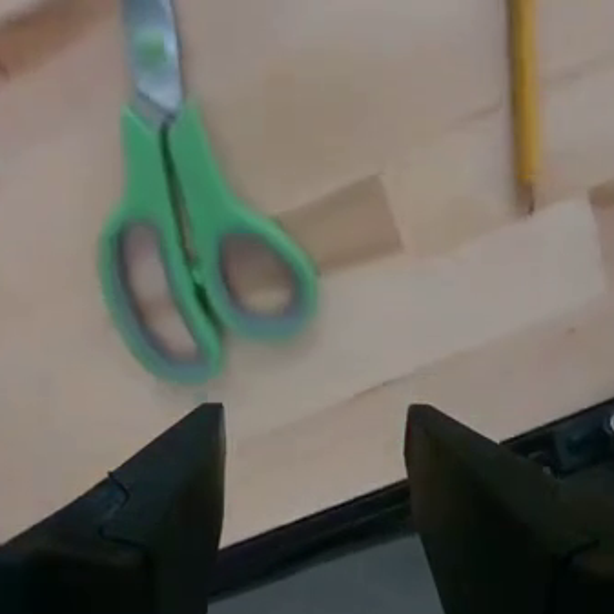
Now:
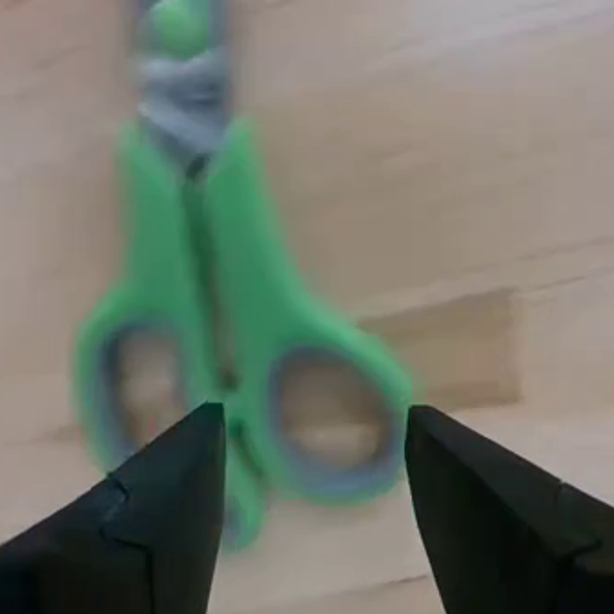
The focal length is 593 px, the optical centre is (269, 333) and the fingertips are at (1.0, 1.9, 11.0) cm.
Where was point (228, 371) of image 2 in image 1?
[193, 254]
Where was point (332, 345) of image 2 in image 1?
[258, 236]
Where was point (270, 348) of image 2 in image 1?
[217, 237]
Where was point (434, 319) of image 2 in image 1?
[333, 204]
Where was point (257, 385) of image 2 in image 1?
[213, 265]
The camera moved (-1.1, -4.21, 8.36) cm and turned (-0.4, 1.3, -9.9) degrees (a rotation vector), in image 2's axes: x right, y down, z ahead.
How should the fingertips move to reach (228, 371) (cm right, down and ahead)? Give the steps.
Same point in image 1: (193, 254)
Lens distortion: small
Without the rotation = (193, 254) rotated by (0.4, -1.3, 9.9) degrees = (194, 236)
Disparity in y = 236 - 371 = -135 px
Pixels from centre = 236 - 333 = -97 px
Depth = (focal length * move down - pixels from centre * move ahead) / disparity = (593 * (-4.21) - (-97) * 8.36) / (-135) = (-2496.53 - (-810.92)) / (-135) = -1685.61 / (-135) = 12.5 cm
Right of the camera = (x - centre x) * depth / focal length = (228 - 269) * 12.5 / 593 = -0.9 cm
Down from the camera = (y - centre y) * depth / focal length = (371 - 333) * 12.5 / 593 = 0.8 cm
From the fingertips = (right, down, depth) - fingertips = (-0.9, 0.8, 12.5) - (1.0, 1.9, 11.0) = (-1.9, -1.1, 1.5) cm
Would closing now pinch that exact spot? no
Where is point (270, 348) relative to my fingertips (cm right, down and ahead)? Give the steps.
Same point in image 1: (217, 237)
Lens distortion: small
Without the rotation = (217, 237) rotated by (0.4, -1.3, 9.9) degrees = (221, 224)
Disparity in y = 224 - 348 = -124 px
Pixels from centre = 224 - 333 = -109 px
Depth = (focal length * move down - pixels from centre * move ahead) / disparity = (593 * (-4.21) - (-109) * 8.36) / (-124) = (-2496.53 - (-911.24)) / (-124) = -1585.29 / (-124) = 12.8 cm
Right of the camera = (x - centre x) * depth / focal length = (270 - 269) * 12.8 / 593 = 0.0 cm
Down from the camera = (y - centre y) * depth / focal length = (348 - 333) * 12.8 / 593 = 0.3 cm
From the fingertips = (right, down, depth) - fingertips = (0.0, 0.3, 12.8) - (1.0, 1.9, 11.0) = (-1.0, -1.6, 1.8) cm
Would closing now pinch that exact spot? no
